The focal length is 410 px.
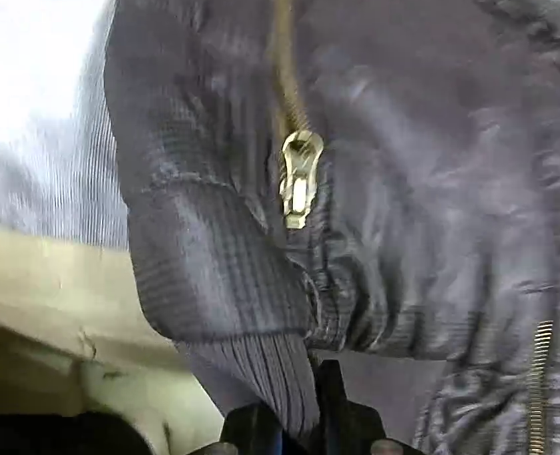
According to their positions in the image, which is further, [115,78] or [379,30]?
[379,30]

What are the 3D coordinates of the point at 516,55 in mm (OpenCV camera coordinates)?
(203, -155, 289)

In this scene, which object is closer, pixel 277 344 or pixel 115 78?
pixel 277 344

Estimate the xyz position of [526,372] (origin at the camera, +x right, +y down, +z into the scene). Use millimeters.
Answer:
(181, 103, 245)

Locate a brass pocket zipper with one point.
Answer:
(294, 129)

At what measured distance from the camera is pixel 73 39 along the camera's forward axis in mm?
176

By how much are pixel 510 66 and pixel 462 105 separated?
0.10 meters

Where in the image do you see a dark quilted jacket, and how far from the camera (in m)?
(431,156), 0.217 m

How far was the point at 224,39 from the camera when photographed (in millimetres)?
190

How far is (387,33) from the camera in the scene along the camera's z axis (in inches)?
9.13

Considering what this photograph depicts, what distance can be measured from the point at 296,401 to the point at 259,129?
0.405 ft

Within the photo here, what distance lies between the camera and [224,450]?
0.07 meters

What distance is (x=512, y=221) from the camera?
237mm

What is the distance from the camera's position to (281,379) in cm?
9.4

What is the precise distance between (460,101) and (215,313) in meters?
0.21

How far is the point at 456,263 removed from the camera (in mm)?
225

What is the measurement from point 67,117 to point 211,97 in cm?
6.8

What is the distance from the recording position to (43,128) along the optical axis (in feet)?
0.53

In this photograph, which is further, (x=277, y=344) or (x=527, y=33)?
(x=527, y=33)
